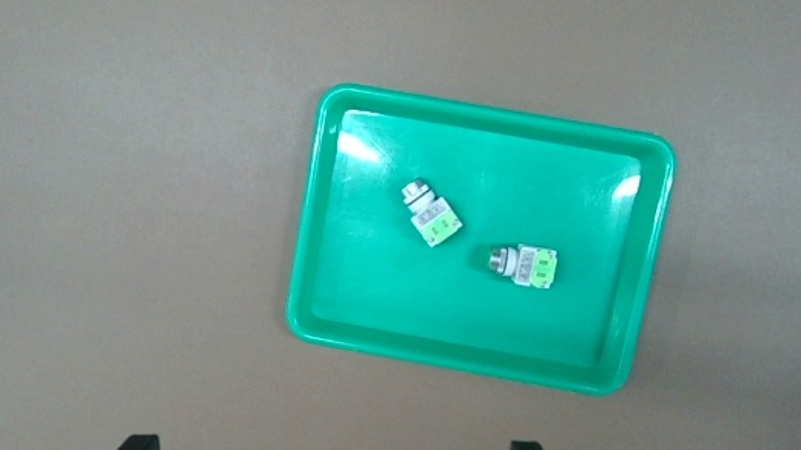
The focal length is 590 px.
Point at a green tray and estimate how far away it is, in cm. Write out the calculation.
Pixel: (572, 188)
Edge pixels: (302, 210), (651, 269)
Span in the image = √((651 - 302)² + (269 - 210)²) = 354 px
Physical span ≈ 33.6 cm
Depth = focal length · physical span / span in the image = 590 · 33.6 / 354 = 56.0 cm
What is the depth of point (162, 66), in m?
0.587
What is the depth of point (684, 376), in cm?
59.0
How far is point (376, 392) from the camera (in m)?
0.612
